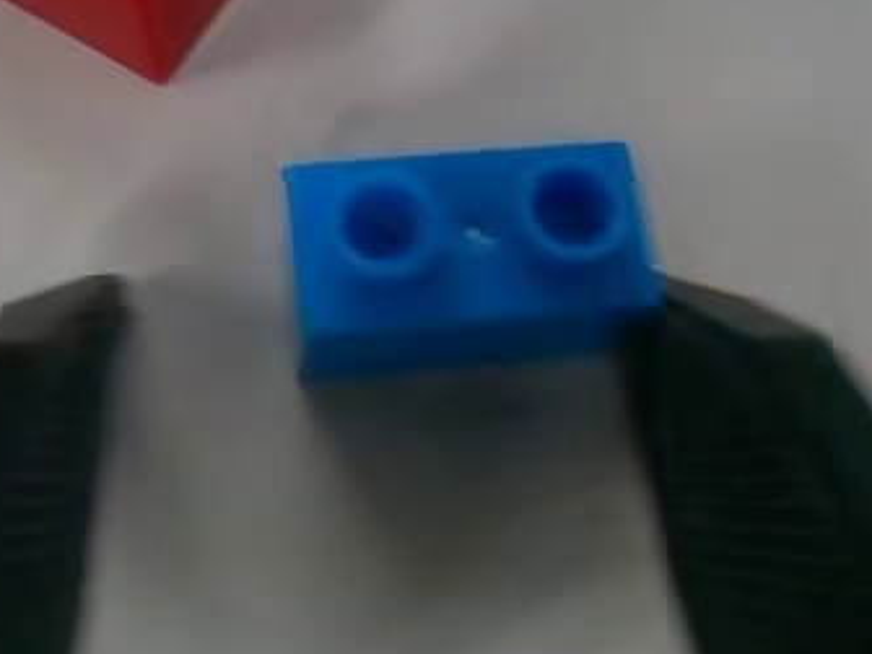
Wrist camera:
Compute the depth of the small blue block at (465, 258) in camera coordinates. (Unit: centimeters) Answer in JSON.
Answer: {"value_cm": 9}
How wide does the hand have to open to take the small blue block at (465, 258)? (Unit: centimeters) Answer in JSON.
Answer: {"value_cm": 2}
